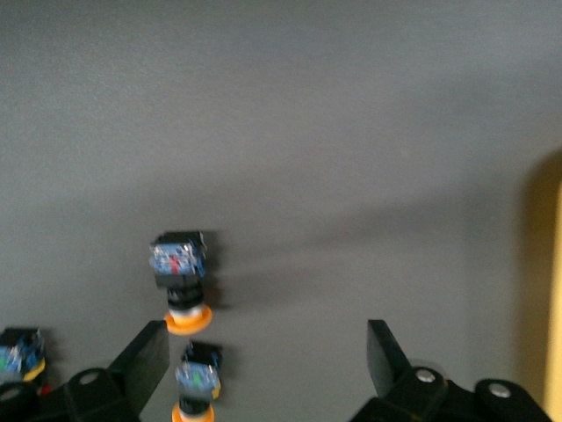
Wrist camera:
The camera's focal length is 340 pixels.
Input: Nearer to camera: pixel [69, 38], or pixel [18, 229]?
Output: pixel [69, 38]
Input: Which has the larger distance to the camera, pixel [192, 363] or pixel [372, 38]?
Output: pixel [192, 363]
Input: Looking at this photo, would you say pixel [414, 186] is nearer to the camera than pixel [462, 342]? True or false?
Output: True
Input: Say how far pixel [414, 186] is from pixel [462, 342]. (in mm) Leave out the unit.
Output: 156
Input: Estimate how far from the lens pixel [539, 47] is. (in mm) Leave out the unit.
Output: 225
